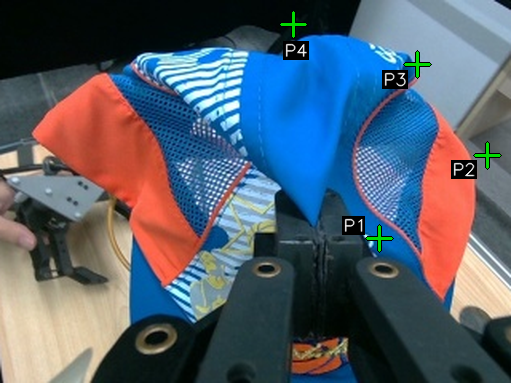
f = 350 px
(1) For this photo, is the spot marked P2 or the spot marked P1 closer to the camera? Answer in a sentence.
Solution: Between the spot marked P2 and the spot marked P1, the one that comes first in depth is the spot marked P1.
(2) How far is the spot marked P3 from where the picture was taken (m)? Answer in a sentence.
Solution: In camera coordinates, the spot marked P3 has a depth of 1.46 metres.
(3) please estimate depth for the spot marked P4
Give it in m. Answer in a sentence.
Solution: The spot marked P4 lies at roughly 1.52 metres from the camera.
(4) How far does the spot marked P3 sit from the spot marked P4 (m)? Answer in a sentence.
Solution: Measured point to point, the spot marked P4 and the spot marked P3 are 0.57 metres apart.
